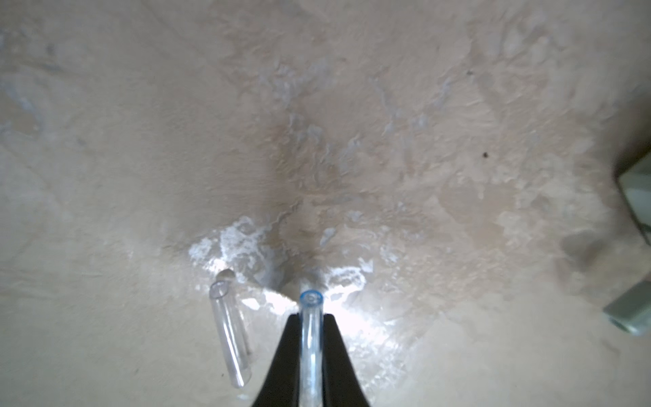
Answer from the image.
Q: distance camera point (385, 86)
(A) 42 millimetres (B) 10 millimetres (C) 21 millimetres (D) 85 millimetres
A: D
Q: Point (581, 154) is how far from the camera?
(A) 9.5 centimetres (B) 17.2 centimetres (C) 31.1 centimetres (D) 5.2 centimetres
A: A
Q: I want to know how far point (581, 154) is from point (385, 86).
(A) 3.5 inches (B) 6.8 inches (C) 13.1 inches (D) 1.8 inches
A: A
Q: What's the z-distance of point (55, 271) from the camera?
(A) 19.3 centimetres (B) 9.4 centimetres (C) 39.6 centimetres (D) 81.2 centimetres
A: B
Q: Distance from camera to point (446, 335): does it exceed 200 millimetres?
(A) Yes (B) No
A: B
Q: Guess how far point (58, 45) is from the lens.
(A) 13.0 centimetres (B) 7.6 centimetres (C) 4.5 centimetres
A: B
